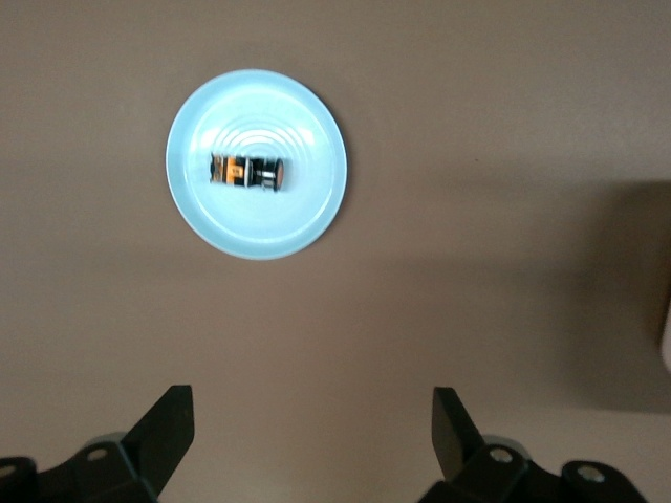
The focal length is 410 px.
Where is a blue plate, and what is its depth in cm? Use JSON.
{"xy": [247, 112], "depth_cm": 40.4}
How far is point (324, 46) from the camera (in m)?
0.390
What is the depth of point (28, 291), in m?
0.481
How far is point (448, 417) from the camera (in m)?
0.129
